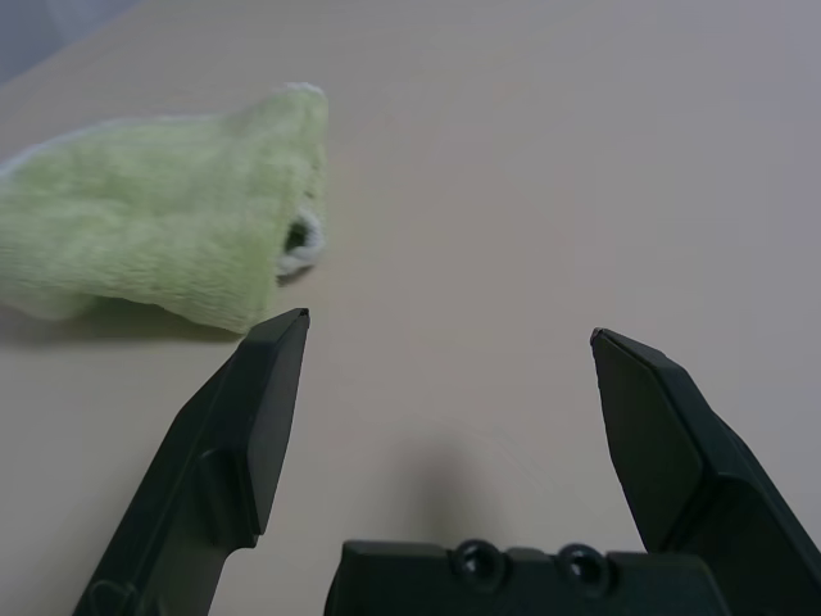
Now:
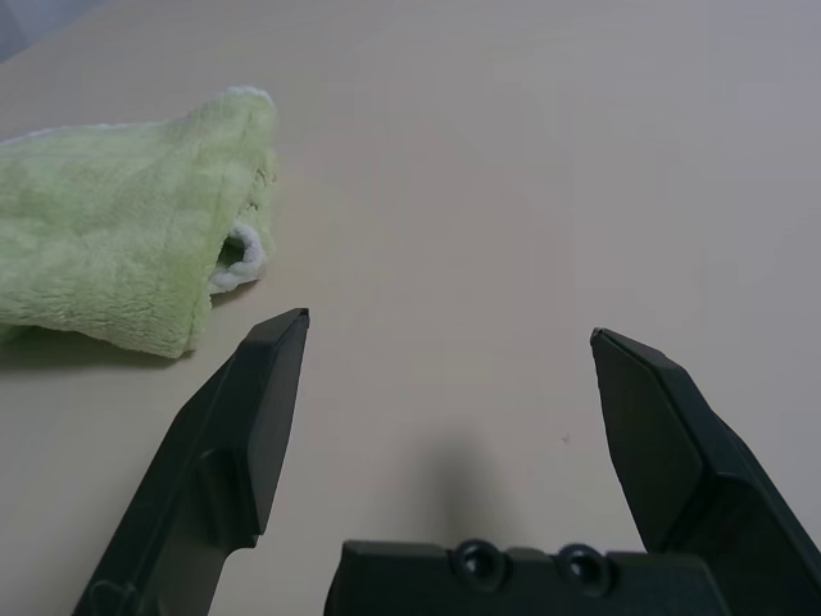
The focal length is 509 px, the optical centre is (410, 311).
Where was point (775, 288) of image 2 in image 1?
[802, 285]
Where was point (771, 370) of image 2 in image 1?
[799, 358]
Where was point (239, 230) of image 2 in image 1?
[303, 216]
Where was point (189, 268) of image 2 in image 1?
[261, 250]
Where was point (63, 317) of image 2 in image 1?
[148, 290]
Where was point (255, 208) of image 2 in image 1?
[310, 198]
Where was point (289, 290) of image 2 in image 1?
[344, 275]
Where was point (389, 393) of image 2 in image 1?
[443, 370]
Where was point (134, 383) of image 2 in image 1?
[203, 354]
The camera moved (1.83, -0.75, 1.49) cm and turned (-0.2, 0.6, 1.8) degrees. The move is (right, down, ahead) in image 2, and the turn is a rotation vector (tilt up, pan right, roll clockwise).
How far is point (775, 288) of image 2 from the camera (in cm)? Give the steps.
Match in image 1: (802, 285)
Lens distortion: small
Without the rotation = (802, 285) rotated by (0.2, -0.6, -1.8) degrees = (793, 271)
Disparity in x = 793 - 775 = 18 px
Pixels from centre = 793 - 410 = 383 px
Depth = (focal length * move right - pixels from centre * move ahead) / disparity = (509 * 1.83 - 383 * 1.49) / 18 = (931.47 - 570.67) / 18 = 360.8 / 18 = 20.0 cm
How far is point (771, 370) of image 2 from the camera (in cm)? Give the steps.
Match in image 1: (799, 358)
Lens distortion: small
Without the rotation = (799, 358) rotated by (0.2, -0.6, -1.8) degrees = (792, 344)
Disparity in y = 344 - 370 = -26 px
Pixels from centre = 344 - 311 = 33 px
Depth = (focal length * move down - pixels from centre * move ahead) / disparity = (509 * (-0.75) - 33 * 1.49) / (-26) = (-381.75 - 49.17) / (-26) = -430.92 / (-26) = 16.6 cm
